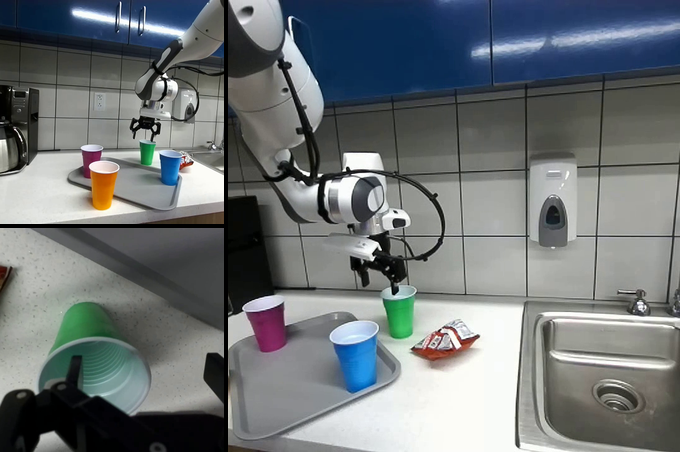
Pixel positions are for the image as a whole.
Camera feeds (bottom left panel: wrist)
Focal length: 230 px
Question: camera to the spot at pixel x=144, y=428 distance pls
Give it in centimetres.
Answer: approx. 7.9 centimetres

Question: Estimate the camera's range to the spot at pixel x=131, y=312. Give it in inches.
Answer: approx. 10.9 inches

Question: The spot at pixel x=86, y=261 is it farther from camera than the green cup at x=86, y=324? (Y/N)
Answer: Y

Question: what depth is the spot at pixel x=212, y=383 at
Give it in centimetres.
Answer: approx. 15.5 centimetres

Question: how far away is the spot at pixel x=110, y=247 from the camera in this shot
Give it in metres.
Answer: approx. 0.233 metres

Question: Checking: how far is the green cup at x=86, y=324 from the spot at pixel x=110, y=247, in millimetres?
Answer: approx. 96 millimetres

